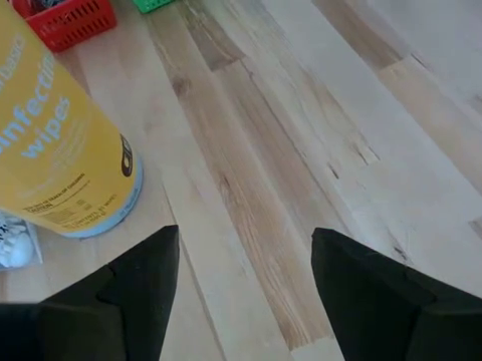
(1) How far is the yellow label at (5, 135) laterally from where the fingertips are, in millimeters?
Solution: 119 millimeters to the left
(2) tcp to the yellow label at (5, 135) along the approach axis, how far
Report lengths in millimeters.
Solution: 70 millimeters
